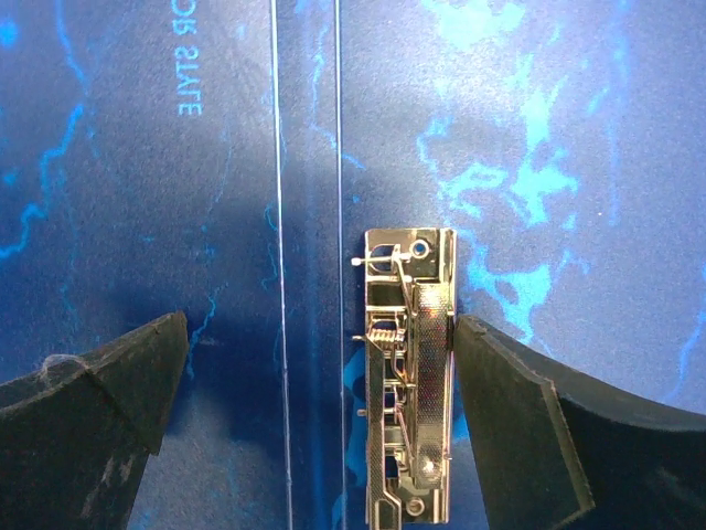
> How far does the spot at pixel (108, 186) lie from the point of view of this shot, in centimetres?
14.4
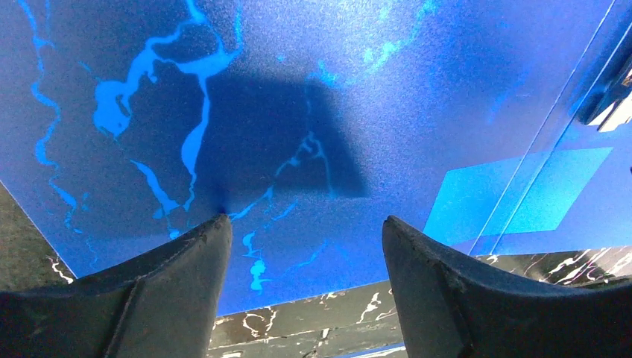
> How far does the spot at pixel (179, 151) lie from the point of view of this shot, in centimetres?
12.1
